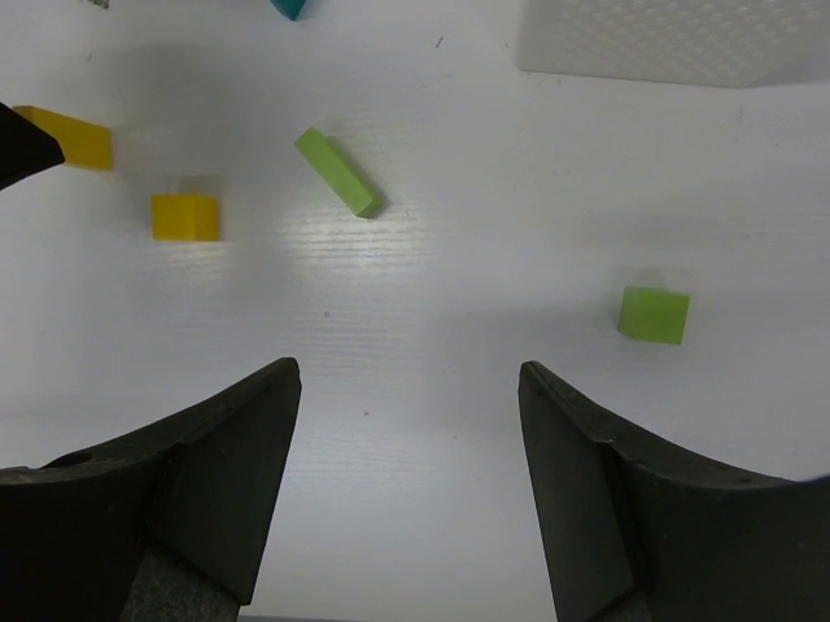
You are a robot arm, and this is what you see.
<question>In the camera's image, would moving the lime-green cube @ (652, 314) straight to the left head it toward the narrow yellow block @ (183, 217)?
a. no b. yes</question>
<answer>b.</answer>
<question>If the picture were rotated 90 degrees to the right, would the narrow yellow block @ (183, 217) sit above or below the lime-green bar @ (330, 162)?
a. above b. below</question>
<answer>a.</answer>
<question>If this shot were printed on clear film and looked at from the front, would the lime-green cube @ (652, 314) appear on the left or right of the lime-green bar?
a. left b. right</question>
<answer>b.</answer>
